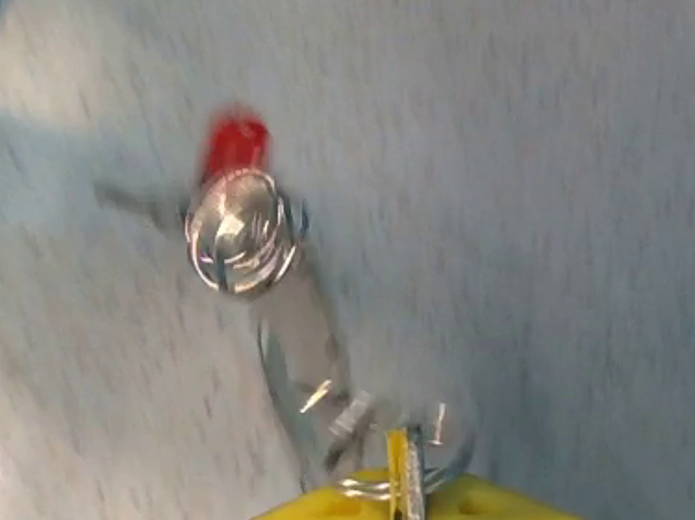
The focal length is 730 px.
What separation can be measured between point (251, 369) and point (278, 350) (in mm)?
11

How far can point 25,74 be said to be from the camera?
0.976 ft

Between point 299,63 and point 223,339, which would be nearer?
point 223,339

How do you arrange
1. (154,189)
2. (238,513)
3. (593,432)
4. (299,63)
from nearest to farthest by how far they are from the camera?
(238,513), (593,432), (154,189), (299,63)

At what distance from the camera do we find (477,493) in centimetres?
8.3

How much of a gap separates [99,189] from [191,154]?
1.43 inches

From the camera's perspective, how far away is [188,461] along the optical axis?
229 mm

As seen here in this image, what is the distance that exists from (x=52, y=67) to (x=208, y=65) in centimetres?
6.2

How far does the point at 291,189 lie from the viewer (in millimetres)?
281

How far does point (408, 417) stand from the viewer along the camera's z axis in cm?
24.1

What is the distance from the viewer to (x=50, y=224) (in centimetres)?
26.6

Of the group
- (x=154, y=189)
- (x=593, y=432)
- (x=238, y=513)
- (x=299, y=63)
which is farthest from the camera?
(x=299, y=63)

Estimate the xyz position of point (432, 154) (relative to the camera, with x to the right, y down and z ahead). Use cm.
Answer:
(3.5, -4.3, 29.5)

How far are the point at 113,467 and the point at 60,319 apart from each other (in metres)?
0.054

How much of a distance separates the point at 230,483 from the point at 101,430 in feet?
0.144

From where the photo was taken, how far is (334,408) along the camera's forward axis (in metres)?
0.237

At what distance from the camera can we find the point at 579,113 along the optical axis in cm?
31.4

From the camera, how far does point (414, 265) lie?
26.9 cm

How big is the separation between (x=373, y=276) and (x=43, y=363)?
11.3 centimetres

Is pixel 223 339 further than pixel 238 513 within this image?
Yes

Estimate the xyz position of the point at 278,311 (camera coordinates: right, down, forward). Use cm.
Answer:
(-2.3, 1.8, 25.2)

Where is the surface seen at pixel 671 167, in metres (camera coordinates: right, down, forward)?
(0.141, -0.040, 0.303)
